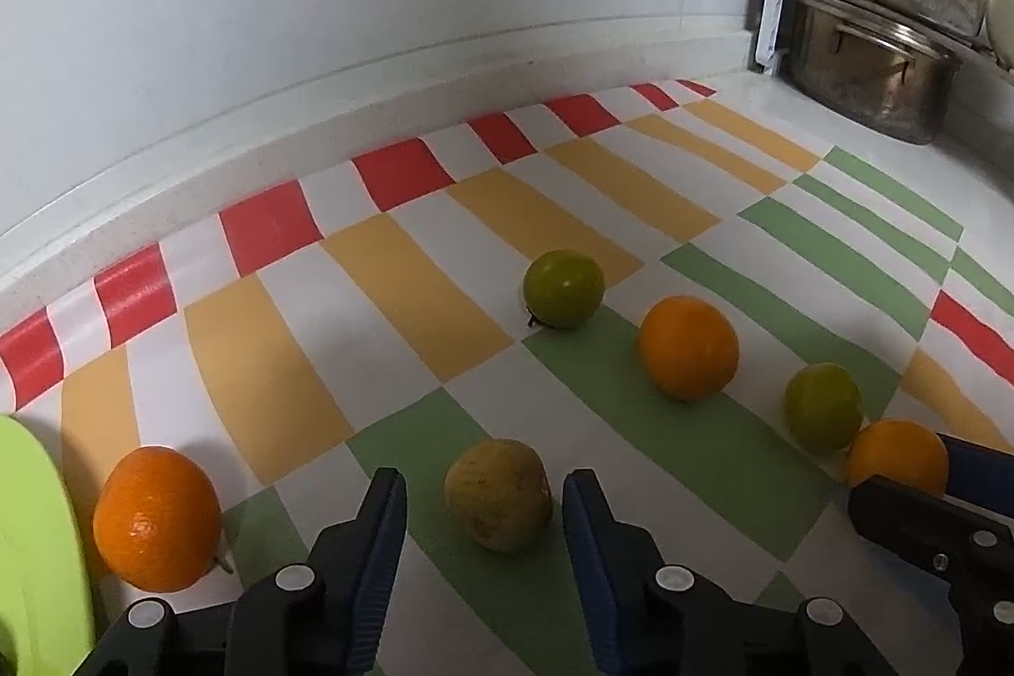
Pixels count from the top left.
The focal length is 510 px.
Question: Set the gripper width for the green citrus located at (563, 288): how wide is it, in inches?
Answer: 1.2 in.

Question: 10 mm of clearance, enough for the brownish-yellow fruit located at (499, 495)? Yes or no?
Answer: No.

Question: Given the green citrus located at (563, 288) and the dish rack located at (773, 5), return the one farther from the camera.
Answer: The dish rack.

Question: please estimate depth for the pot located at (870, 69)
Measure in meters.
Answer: 0.317 m.

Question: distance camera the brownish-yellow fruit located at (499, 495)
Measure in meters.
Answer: 0.117 m.

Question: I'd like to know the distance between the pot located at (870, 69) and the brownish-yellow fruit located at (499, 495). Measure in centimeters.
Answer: 50.0 cm.

